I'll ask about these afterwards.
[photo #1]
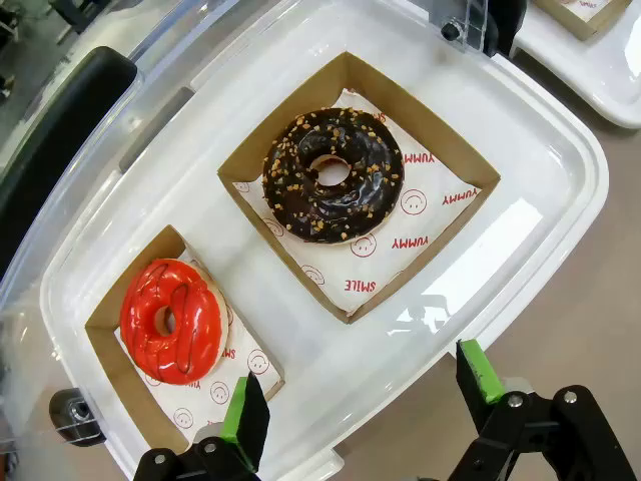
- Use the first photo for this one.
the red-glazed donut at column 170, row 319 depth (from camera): 248mm
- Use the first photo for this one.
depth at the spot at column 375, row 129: 223mm
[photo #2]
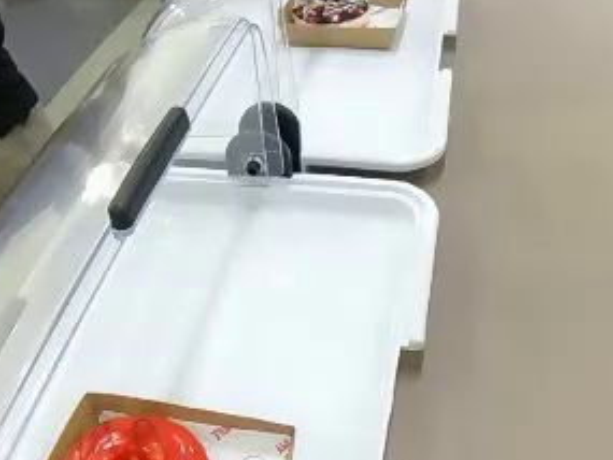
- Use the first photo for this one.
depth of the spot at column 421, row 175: 235mm
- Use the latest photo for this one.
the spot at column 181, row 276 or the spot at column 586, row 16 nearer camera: the spot at column 181, row 276
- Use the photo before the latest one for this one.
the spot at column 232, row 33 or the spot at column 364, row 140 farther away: the spot at column 232, row 33
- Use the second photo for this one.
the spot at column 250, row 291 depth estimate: 580mm
